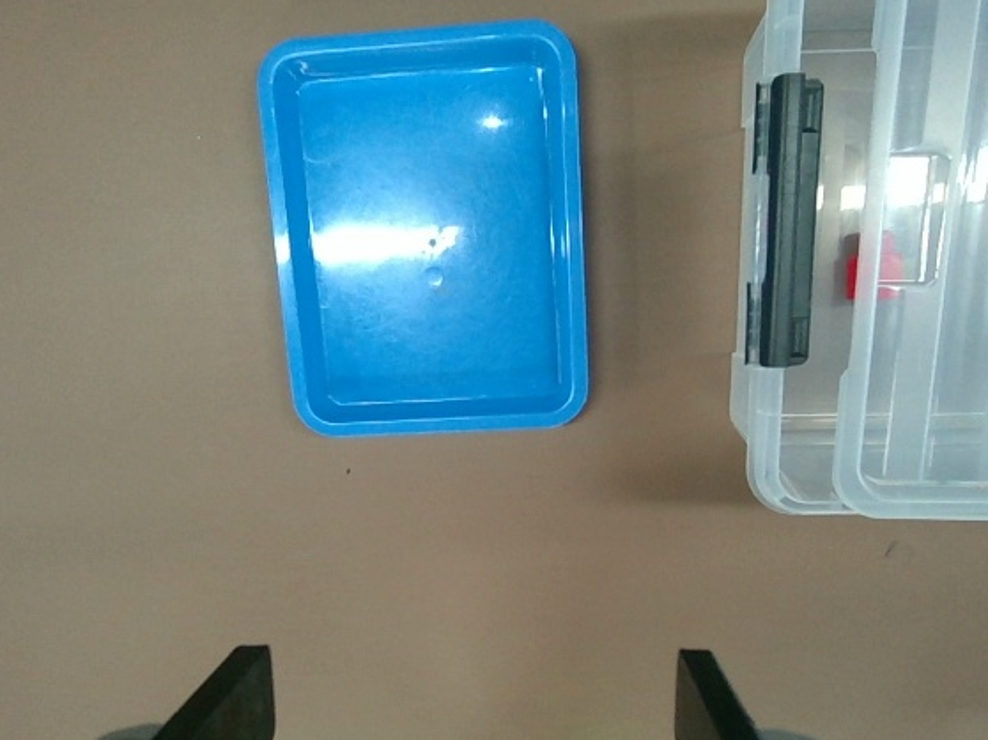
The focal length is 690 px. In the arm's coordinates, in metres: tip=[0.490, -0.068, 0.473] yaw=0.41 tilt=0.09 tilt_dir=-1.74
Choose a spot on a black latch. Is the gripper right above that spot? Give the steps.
Black latch: at (788, 105)
Where the gripper would land: (530, 418)
Offset right in the image ≈ 0.167 m
Offset up in the image ≈ 0.213 m
Image right, in the arm's axes = (cos(yaw), sin(yaw)) = (cos(0.41), sin(0.41)) = (0.917, 0.399)
Image up, in the arm's axes = (-sin(yaw), cos(yaw)) = (-0.399, 0.917)
Move = offset right × image right + offset up × image up = 0.167 × (0.917, 0.399) + 0.213 × (-0.399, 0.917) = (0.068, 0.262) m
Target = tip + move = (0.490, -0.068) + (0.068, 0.262) = (0.558, 0.194) m
Distance to move = √(0.068² + 0.262²) = 0.271 m
Lined up (within 0.02 m)? 0.271 ≥ 0.02, so no
